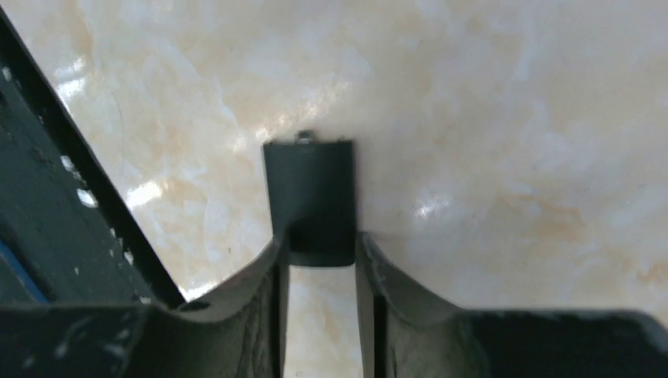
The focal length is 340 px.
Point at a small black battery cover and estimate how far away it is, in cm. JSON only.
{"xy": [309, 193], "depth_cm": 14.4}
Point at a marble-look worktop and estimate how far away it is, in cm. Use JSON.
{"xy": [513, 118], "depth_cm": 13.2}
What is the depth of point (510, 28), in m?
0.12
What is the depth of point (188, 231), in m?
0.16
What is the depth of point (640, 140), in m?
0.13
